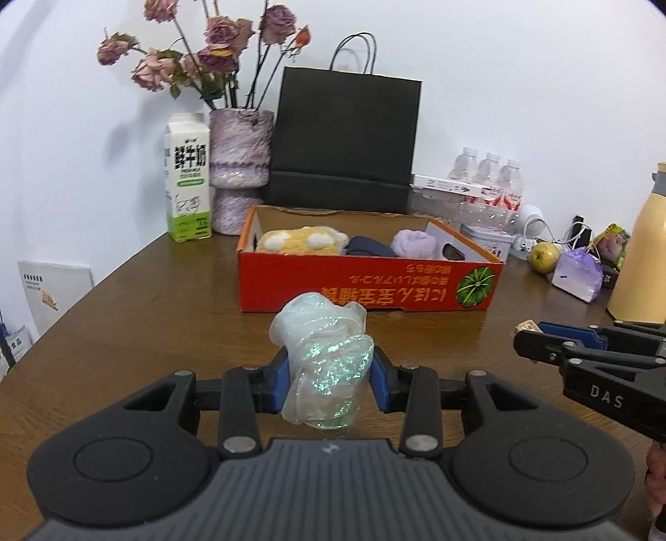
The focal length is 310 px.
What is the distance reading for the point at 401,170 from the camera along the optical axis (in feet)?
1.716

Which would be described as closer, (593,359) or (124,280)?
(593,359)

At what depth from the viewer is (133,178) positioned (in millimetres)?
618

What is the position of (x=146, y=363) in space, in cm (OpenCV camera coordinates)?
(-16.5, 7.6, 23.5)

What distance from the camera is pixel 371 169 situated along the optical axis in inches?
20.76

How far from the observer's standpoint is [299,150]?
515mm

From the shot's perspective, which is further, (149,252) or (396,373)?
(149,252)

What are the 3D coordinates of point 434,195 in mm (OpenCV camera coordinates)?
(189, -152, 537)

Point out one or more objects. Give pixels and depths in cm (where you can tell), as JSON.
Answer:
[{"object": "milk carton", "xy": [187, 179], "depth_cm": 48.1}, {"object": "black paper bag", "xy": [346, 137], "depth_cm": 50.6}, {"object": "yellow plush toy", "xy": [299, 241], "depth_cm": 35.7}, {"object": "green apple", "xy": [545, 256], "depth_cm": 53.1}, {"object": "yellow jug", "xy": [641, 258]}, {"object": "red cardboard box", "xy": [366, 287], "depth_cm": 33.9}]

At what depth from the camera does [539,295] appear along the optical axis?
45.5 centimetres

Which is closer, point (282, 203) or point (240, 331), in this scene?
point (240, 331)

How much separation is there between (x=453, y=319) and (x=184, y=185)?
0.472 metres

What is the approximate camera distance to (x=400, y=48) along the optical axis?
522 millimetres

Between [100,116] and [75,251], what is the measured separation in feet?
1.306

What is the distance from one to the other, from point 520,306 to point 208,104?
2.051 ft

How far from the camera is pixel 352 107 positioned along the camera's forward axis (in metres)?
0.485

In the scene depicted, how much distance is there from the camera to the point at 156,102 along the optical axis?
1.799 ft

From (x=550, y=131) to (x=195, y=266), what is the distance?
857 millimetres
